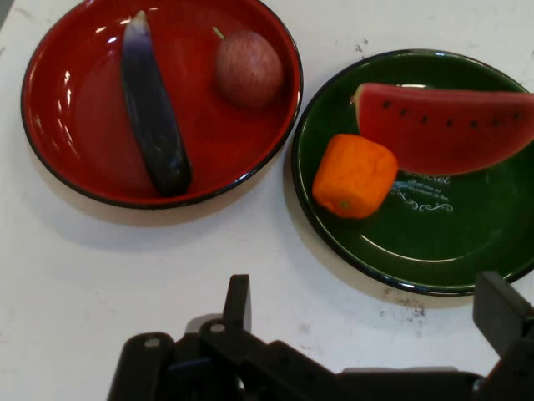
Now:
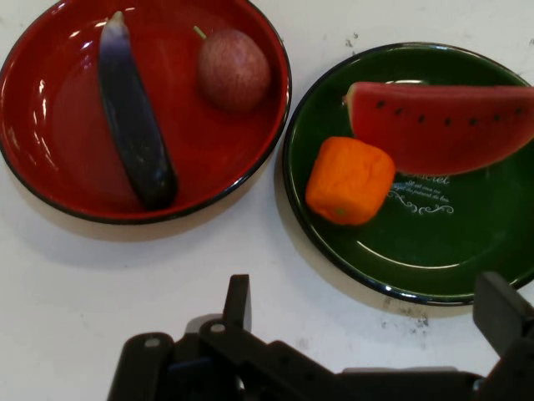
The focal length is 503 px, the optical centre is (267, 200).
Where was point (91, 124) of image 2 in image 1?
[112, 115]
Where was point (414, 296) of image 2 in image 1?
[412, 286]
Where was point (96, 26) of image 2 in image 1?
[120, 23]
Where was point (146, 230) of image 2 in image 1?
[160, 216]
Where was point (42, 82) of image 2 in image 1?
[67, 73]
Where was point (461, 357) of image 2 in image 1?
[455, 347]
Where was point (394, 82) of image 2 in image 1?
[400, 85]
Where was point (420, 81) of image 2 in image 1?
[425, 85]
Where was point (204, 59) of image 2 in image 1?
[222, 57]
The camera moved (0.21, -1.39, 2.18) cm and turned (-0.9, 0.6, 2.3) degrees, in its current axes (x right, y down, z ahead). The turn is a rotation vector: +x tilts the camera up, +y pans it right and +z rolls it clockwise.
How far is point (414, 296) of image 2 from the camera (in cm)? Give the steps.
In image 1: (412, 286)
Lens distortion: small
With the camera's turn undone = (412, 286) rotated by (0.9, -0.6, -2.3) degrees = (409, 272)
Shift in y = 272 - 296 = -24 px
Pixels from centre = 272 - 200 = 72 px
Depth = (focal length × move down - pixels from centre × move ahead) / shift = (503 × (-1.39) - 72 × 2.18) / (-24) = (-699.17 - 156.96) / (-24) = -856.13 / (-24) = 35.7 cm
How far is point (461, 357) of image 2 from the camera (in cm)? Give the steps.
In image 1: (455, 347)
Lens distortion: small
With the camera's turn undone = (455, 347) rotated by (0.9, -0.6, -2.3) degrees = (454, 330)
Shift in y = 330 - 357 = -27 px
Pixels from centre = 330 - 200 = 130 px
Depth = (focal length × move down - pixels from centre × move ahead) / shift = (503 × (-1.39) - 130 × 2.18) / (-27) = (-699.17 - 283.4) / (-27) = -982.57 / (-27) = 36.4 cm
